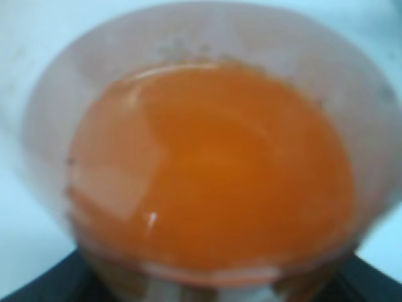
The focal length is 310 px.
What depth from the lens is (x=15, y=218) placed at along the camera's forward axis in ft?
0.695

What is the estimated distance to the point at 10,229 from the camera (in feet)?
0.679

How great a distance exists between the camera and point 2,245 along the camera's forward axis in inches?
7.89

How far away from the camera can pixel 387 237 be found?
19.6 cm

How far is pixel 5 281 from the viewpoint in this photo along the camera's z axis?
0.187 m

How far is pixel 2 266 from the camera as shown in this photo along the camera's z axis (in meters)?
0.192

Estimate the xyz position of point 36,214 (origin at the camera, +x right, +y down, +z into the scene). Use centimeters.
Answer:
(-11.3, 5.1, 21.4)

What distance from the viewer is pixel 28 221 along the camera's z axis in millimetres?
210

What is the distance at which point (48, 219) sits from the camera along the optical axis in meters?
0.212

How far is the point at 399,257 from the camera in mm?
187

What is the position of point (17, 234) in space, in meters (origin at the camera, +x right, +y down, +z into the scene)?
(-0.120, 0.061, 0.205)
